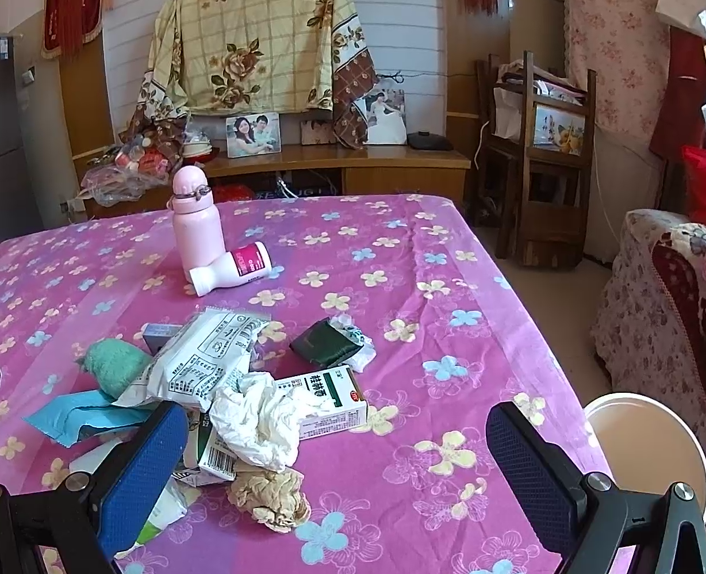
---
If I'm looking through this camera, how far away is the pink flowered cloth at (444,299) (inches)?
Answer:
17.4 inches
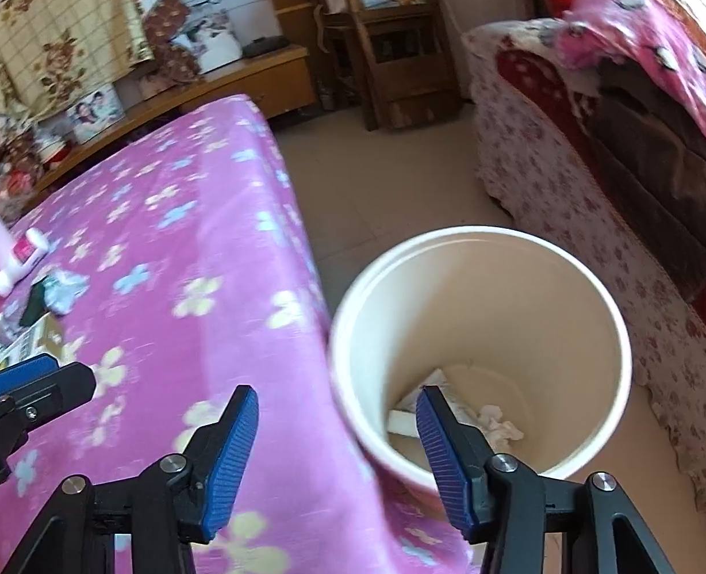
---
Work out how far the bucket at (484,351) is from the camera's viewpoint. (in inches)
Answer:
18.6 inches
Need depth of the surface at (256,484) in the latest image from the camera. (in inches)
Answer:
5.8 inches
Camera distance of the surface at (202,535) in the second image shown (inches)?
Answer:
2.2 inches
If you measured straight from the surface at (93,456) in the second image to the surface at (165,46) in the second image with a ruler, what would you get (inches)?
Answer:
58.6 inches
